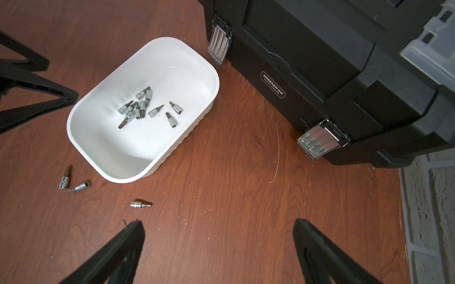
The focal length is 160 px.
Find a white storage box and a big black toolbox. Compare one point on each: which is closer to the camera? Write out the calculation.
White storage box: pixel (125, 153), depth: about 30.1 cm
Big black toolbox: pixel (315, 52), depth: about 19.7 cm
Comparison: 19.7 < 30.1
Answer: big black toolbox
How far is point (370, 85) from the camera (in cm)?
17.2
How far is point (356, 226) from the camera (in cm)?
29.1
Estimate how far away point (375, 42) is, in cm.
16.7
